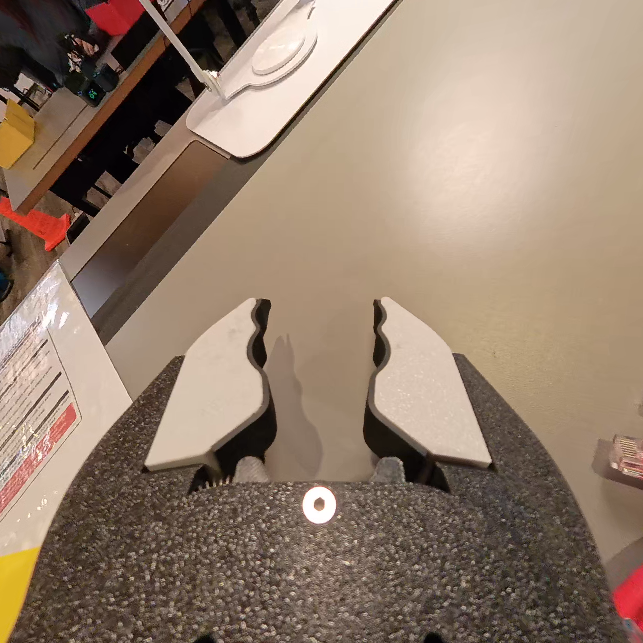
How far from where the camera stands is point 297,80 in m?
0.254

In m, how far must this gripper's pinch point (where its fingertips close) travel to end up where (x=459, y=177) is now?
0.114

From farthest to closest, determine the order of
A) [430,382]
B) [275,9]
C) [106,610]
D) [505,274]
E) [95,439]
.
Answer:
[275,9] > [95,439] > [505,274] > [430,382] > [106,610]

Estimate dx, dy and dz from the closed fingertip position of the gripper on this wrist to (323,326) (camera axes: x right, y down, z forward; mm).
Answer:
(1, 13, 22)

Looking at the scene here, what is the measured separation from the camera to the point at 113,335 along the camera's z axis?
24.5cm

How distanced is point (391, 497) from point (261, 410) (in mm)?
37

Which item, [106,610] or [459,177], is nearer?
[106,610]

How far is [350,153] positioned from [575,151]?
0.132 meters

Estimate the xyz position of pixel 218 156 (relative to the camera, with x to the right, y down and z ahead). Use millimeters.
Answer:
(-104, -167, 273)

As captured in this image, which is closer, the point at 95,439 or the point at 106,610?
the point at 106,610

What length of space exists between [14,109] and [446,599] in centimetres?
213.1

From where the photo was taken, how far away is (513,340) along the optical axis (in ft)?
0.409

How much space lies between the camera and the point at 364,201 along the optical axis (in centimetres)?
18.4

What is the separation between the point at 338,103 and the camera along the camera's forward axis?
227mm

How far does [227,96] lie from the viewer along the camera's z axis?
0.945 feet

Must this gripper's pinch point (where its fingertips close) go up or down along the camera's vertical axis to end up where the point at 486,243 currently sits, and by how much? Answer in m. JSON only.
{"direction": "up", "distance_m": 0.031}

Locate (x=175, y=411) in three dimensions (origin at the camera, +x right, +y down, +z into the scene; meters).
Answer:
(-0.038, 0.024, 0.071)

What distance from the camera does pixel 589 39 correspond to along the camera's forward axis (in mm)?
157

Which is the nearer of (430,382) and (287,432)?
(430,382)

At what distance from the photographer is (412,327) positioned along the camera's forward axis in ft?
0.338

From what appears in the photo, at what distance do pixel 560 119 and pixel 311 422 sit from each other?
0.217 metres

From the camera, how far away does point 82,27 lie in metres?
1.299

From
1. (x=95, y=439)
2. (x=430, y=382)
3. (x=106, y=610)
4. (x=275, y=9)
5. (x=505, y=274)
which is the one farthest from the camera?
(x=275, y=9)

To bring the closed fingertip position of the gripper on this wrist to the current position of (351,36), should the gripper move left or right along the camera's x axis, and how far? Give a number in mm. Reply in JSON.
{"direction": "right", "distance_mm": 28}

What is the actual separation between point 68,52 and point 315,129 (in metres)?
1.821

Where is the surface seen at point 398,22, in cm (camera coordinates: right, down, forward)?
(6.6, -25.5, 23.0)

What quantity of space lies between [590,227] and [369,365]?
12.3cm
